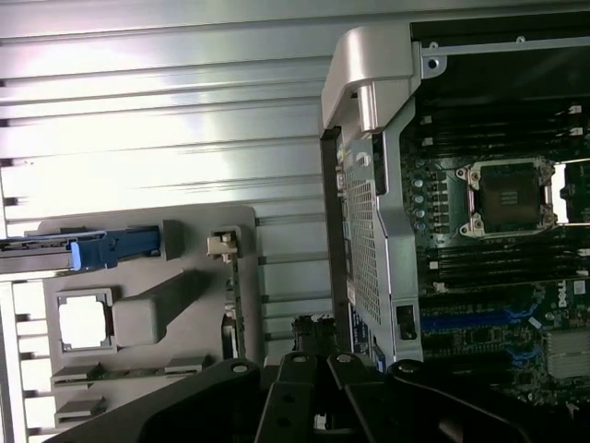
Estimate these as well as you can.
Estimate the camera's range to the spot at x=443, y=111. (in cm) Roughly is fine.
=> Roughly 35 centimetres
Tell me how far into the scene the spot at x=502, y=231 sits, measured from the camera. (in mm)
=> Roughly 356 millimetres
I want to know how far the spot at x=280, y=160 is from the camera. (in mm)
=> Roughly 370 millimetres
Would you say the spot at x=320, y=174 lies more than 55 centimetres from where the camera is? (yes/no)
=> No
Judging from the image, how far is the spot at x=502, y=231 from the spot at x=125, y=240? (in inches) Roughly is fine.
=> Roughly 13 inches
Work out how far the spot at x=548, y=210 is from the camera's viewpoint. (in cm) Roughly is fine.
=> Roughly 35 centimetres
